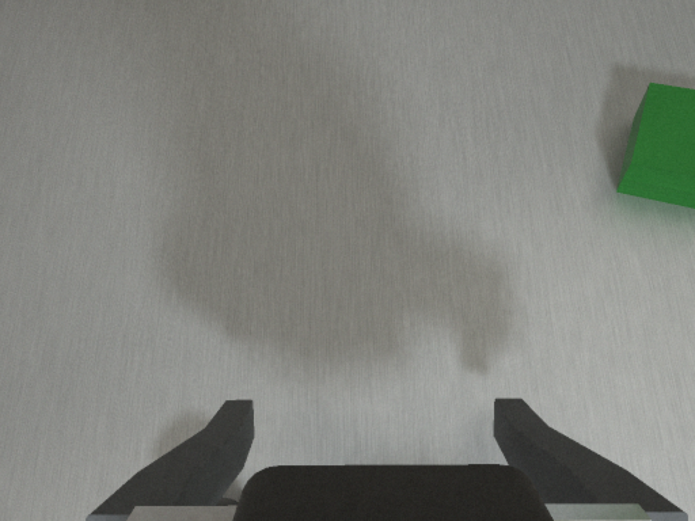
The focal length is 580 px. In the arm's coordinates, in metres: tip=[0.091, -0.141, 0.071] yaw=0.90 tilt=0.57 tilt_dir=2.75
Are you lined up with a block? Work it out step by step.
Block: pixel (661, 147)
Spot straight below the gripper: (387, 428)
Error right in the image ≈ 0.104 m
Error up in the image ≈ 0.093 m
Image right, in the arm's axes = (cos(yaw), sin(yaw)) = (cos(0.90), sin(0.90)) = (0.622, 0.783)
Image up, in the arm's axes = (-sin(yaw), cos(yaw)) = (-0.783, 0.622)
Move = error right × image right + error up × image up = 0.104 × (0.622, 0.783) + 0.093 × (-0.783, 0.622) = (-0.008, 0.139) m
Target = tip + move = (0.091, -0.141) + (-0.008, 0.139) = (0.083, -0.002) m
Length of the move = √((-0.008)² + 0.139²) = 0.139 m
Lined up (within 0.02 m)? 0.139 ≥ 0.02, so no
